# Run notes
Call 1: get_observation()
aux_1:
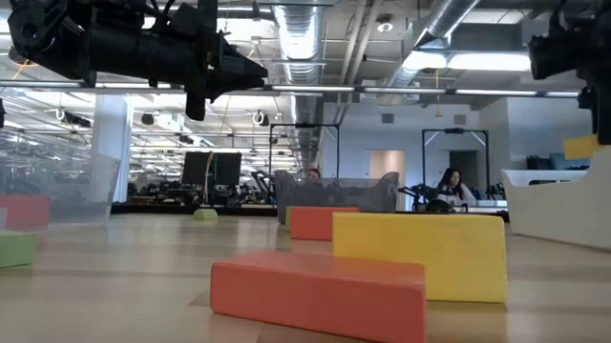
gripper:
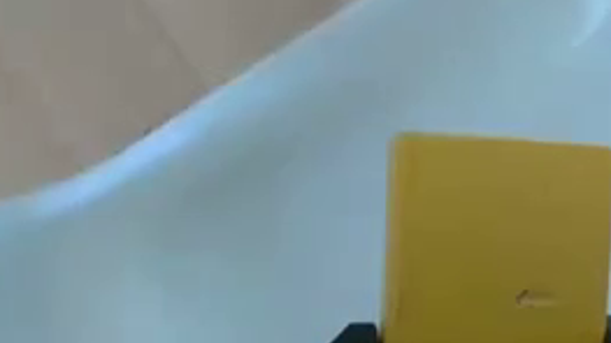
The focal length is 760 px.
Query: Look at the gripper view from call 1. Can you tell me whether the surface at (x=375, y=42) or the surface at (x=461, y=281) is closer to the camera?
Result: The surface at (x=461, y=281).
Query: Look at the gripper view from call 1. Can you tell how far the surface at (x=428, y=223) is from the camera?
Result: 3.5 inches.
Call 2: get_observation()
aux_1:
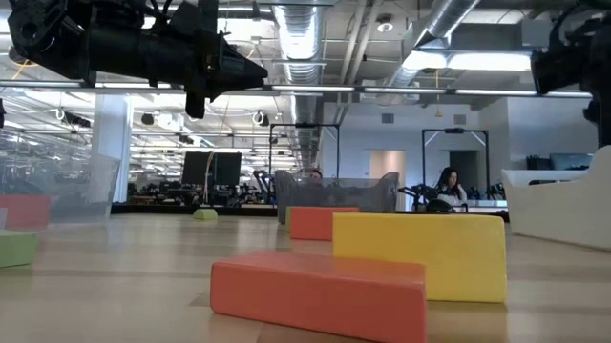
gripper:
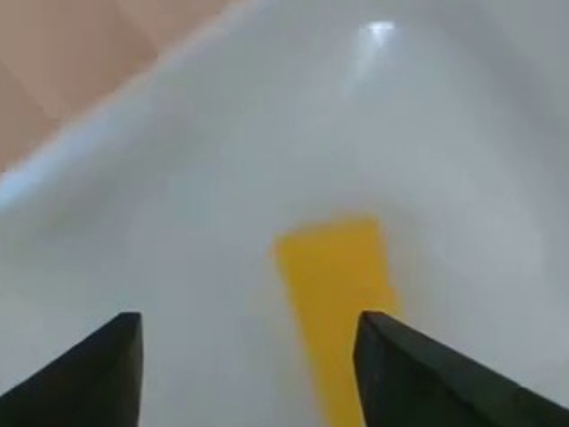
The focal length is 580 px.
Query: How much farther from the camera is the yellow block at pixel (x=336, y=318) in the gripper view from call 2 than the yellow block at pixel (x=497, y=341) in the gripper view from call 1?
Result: 4.0 inches.
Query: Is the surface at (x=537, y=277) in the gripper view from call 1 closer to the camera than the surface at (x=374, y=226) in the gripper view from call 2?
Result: Yes.
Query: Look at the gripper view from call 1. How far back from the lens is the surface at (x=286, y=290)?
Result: 8.1 inches.
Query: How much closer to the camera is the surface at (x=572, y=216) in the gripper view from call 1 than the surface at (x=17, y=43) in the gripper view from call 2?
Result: 3.7 inches.
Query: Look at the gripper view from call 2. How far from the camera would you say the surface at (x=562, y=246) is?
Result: 7.4 inches.
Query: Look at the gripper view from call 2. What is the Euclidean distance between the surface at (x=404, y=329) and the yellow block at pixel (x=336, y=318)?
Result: 3.5 inches.
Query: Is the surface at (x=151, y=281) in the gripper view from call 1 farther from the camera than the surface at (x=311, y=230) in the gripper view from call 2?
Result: Yes.
